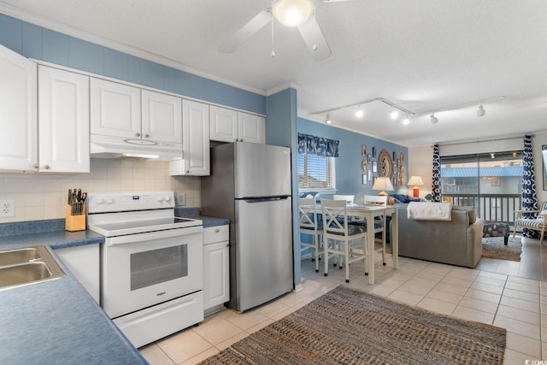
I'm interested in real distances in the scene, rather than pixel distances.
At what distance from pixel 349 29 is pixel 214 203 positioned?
194 cm

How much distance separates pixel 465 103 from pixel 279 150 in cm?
295

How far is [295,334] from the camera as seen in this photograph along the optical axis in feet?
7.22

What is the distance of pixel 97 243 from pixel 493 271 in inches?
180

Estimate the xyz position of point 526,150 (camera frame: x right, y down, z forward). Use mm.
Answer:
(5635, -703, 6137)

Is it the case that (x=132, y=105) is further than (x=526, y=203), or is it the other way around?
(x=526, y=203)

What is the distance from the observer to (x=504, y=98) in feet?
12.2

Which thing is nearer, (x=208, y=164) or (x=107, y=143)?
(x=107, y=143)

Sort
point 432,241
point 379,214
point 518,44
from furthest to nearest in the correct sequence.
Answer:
point 432,241 → point 379,214 → point 518,44

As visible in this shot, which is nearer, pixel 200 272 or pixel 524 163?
pixel 200 272

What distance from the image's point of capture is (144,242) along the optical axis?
202 centimetres

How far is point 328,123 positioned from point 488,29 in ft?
8.05

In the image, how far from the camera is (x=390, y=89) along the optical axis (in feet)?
11.1

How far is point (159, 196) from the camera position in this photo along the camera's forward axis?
2576 millimetres

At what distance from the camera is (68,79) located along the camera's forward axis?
6.56ft

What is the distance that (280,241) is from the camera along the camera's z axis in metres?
2.91

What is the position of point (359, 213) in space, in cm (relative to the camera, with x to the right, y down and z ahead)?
(105, 37, 336)

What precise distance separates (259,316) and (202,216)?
1107 mm

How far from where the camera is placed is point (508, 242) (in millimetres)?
5414

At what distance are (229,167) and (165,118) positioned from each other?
72 cm

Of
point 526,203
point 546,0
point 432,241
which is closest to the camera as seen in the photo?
point 546,0

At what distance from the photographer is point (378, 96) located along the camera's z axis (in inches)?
142

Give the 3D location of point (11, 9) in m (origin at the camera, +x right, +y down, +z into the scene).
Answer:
(-1.70, -1.12, 1.79)
